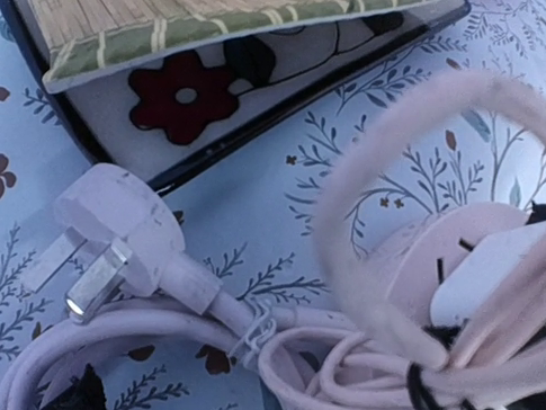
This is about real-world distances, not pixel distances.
(1) Tell me how far it is between the spot at pixel 285,90 and the spot at pixel 388,14. Reply in plain English.
Solution: That's roughly 2.9 inches.
(2) Would the spot at pixel 115,342 be farther from the viewpoint than the spot at pixel 280,132? True or false?
Solution: false
(3) Please estimate how far the spot at pixel 179,133 lies from the spot at pixel 177,168. Reply in plain English.
Solution: Around 0.5 inches.
(4) Is the camera closer to the spot at pixel 388,14 than to the spot at pixel 285,90? True or false?
Solution: false
(5) Please report the distance between the lens and the spot at pixel 50,100. Reply in plain English.
Solution: Depth: 4.4 inches.
